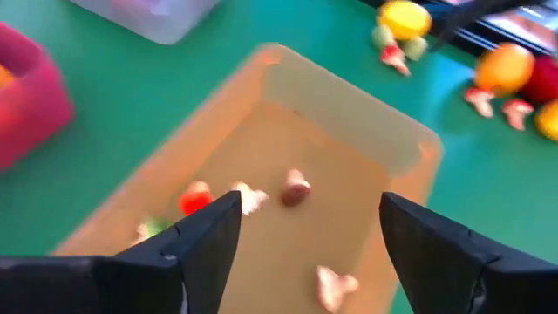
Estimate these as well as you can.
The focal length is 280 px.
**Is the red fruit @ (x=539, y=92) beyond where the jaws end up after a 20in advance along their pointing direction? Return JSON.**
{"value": false}

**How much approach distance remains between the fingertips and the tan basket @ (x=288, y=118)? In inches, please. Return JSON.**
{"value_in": 8.4}

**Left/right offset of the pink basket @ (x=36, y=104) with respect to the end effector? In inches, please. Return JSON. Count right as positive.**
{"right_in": -8.3}

